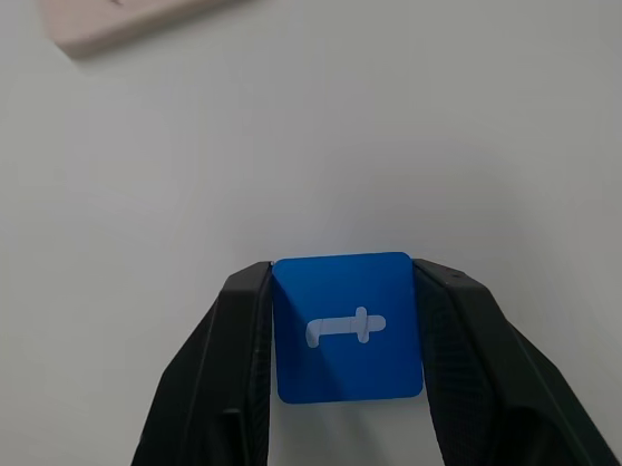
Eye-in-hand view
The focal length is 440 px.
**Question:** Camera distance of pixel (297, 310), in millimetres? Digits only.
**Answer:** 93

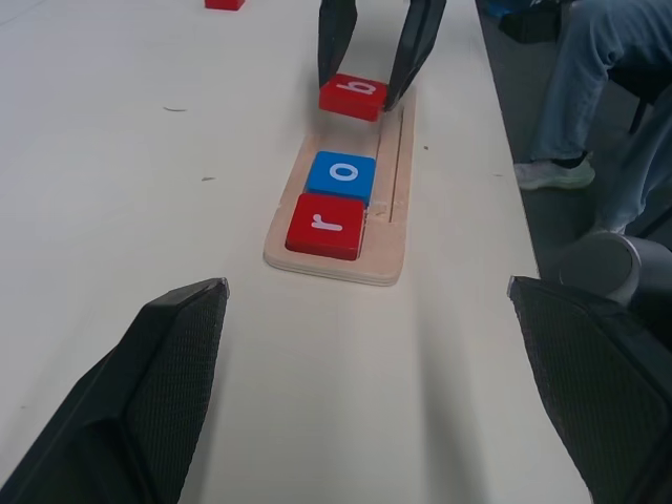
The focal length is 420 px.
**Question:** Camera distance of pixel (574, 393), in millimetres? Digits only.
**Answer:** 78

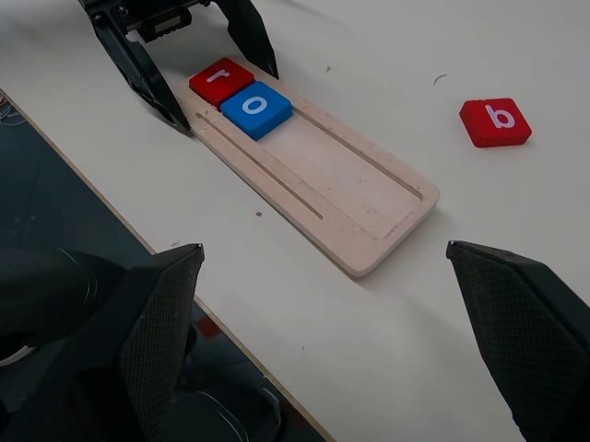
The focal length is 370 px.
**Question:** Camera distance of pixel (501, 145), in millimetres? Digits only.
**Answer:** 210

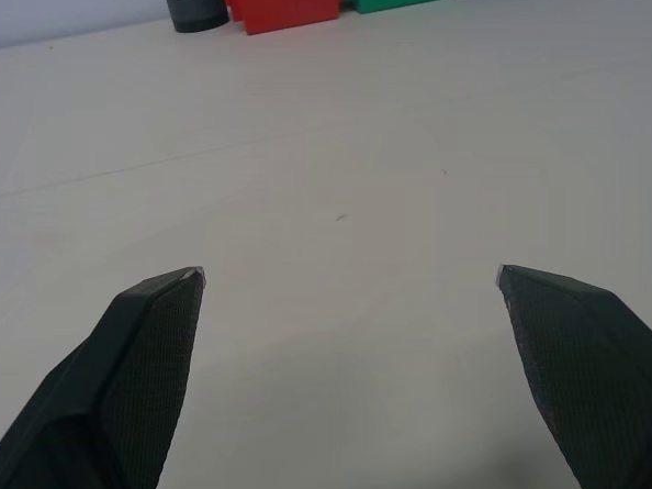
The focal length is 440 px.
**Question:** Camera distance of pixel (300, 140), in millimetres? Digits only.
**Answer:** 271

